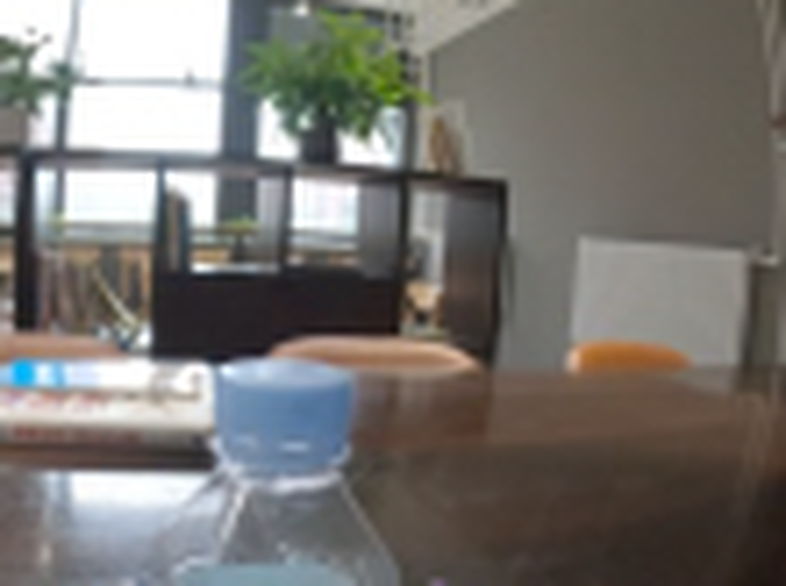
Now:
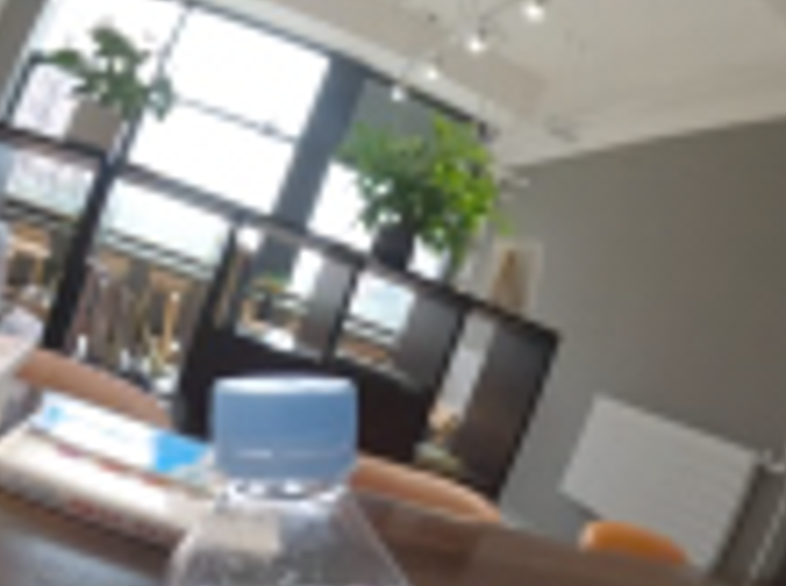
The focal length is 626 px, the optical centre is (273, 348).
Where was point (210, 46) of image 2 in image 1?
[112, 22]
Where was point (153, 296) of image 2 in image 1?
[128, 274]
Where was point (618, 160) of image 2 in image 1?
[533, 10]
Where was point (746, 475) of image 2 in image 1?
[742, 275]
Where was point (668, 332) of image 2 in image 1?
[627, 158]
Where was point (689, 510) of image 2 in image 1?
[702, 323]
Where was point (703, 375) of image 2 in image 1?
[673, 189]
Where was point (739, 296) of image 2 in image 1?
[685, 105]
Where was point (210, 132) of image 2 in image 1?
[136, 102]
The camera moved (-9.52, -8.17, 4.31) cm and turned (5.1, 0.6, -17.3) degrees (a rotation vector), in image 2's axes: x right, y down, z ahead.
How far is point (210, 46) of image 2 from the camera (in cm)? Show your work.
Same point in image 1: (112, 22)
Lens distortion: too large to triangulate
Depth by eye ≈ 588.4 cm
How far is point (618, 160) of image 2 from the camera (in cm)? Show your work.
Same point in image 1: (533, 10)
Lens distortion: too large to triangulate
Depth by eye ≈ 438.1 cm
